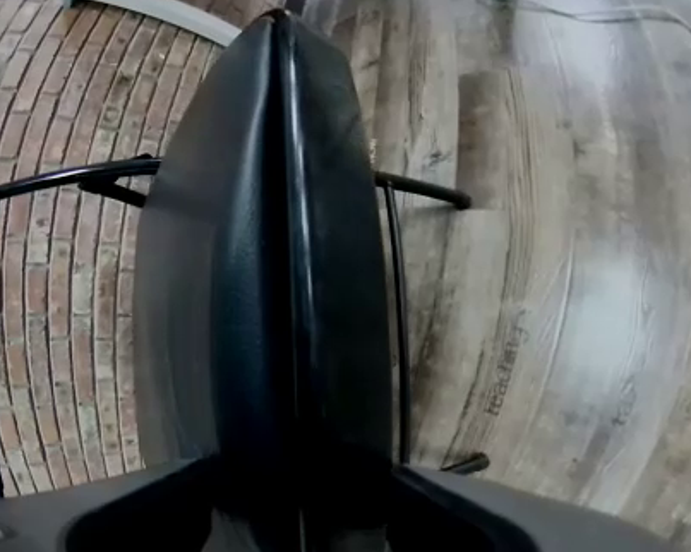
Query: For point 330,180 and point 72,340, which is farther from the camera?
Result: Point 72,340 is more distant.
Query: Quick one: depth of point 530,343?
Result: Roughly 35.3 cm.
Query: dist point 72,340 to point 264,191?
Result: Straight line: 73.0 cm.
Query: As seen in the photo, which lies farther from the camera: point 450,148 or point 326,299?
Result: Looks like point 450,148.
